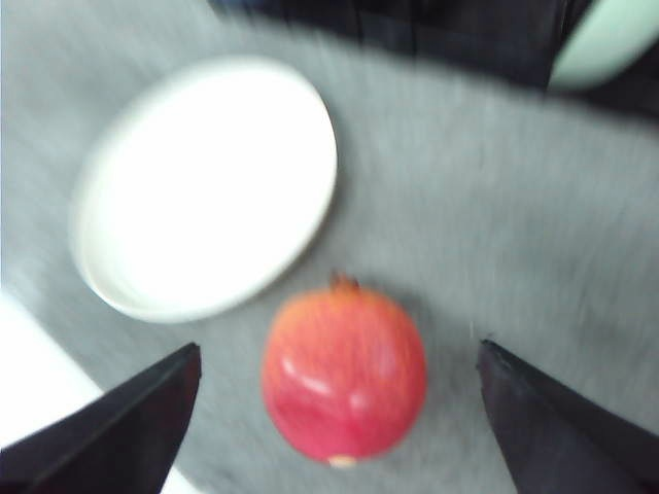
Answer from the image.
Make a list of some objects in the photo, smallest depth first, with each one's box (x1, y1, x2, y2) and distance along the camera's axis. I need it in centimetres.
red pomegranate: [262, 276, 426, 466]; 18.8 cm
pale green object: [549, 0, 659, 90]; 18.9 cm
white plate: [71, 58, 337, 322]; 35.2 cm

